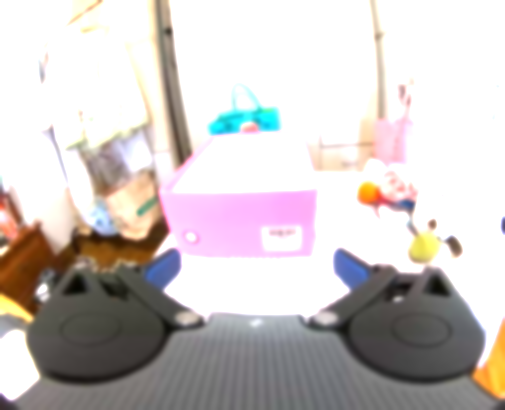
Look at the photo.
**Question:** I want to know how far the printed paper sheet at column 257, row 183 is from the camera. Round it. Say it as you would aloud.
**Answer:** fifty-four centimetres

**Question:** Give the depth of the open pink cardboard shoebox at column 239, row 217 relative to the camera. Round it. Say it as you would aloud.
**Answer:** thirty centimetres

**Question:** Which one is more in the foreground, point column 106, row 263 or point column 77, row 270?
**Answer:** point column 77, row 270

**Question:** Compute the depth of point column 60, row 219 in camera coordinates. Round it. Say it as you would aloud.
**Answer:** one hundred twenty-four centimetres

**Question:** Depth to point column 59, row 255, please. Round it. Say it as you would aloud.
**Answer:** one hundred twenty centimetres

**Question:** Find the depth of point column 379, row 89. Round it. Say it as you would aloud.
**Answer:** one hundred ten centimetres

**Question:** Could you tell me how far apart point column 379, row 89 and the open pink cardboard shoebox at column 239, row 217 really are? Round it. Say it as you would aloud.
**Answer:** one hundred twenty-four centimetres

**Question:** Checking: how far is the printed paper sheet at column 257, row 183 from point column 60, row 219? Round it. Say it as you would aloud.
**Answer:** one hundred fifty-seven centimetres

